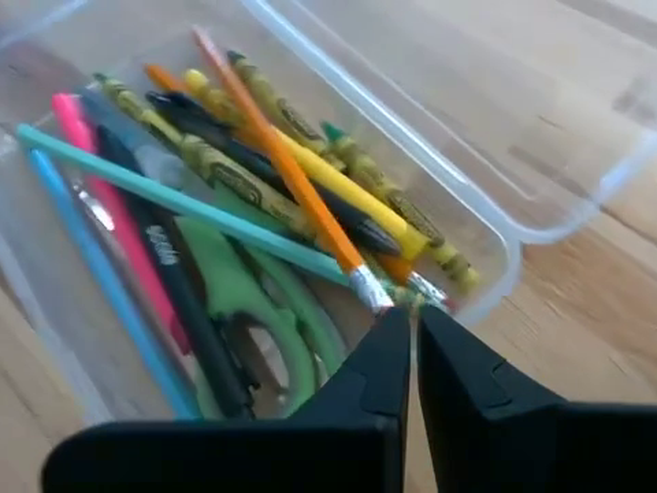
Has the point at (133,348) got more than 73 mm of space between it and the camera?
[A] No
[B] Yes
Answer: B
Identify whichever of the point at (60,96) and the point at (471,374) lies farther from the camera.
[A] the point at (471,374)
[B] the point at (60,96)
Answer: B
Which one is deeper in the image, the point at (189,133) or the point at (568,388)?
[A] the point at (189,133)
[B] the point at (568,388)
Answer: A
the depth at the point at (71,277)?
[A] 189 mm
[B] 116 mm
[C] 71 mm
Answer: A
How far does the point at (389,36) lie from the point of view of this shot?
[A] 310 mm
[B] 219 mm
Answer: B
